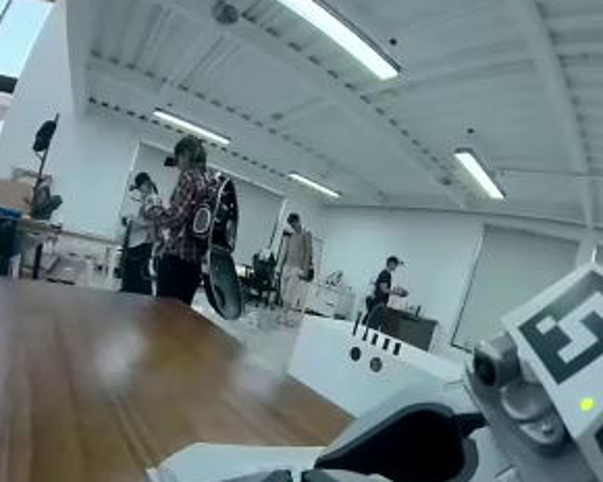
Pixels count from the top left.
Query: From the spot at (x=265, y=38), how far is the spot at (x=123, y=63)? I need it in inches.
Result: 83.1 in
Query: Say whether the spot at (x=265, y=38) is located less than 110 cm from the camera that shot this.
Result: No
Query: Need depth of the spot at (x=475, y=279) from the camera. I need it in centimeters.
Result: 445.3 cm
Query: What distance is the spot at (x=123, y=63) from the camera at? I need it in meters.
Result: 3.461 m
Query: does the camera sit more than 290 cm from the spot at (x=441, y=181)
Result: Yes
